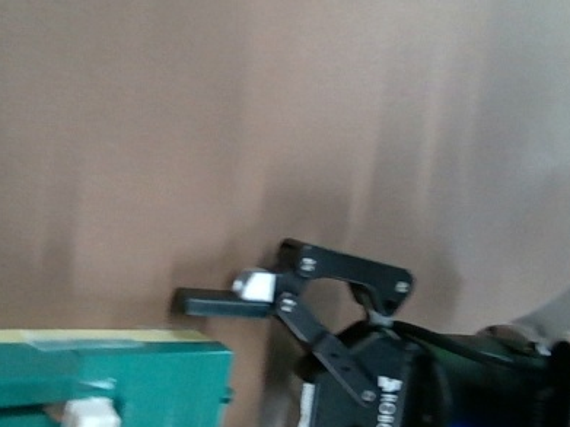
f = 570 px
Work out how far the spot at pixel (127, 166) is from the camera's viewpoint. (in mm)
Close to 218 mm.
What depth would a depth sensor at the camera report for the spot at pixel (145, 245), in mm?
Around 227 mm.
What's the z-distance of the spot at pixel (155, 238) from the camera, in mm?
Depth: 229 mm.
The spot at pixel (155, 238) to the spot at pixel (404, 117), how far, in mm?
Approximately 169 mm.
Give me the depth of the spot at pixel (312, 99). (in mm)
It's roughly 278 mm from the lens.
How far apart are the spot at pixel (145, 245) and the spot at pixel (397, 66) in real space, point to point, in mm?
Around 175 mm.
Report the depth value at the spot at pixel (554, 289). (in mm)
Its depth is about 489 mm.
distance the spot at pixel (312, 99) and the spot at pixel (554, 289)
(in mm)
Roughly 328 mm.
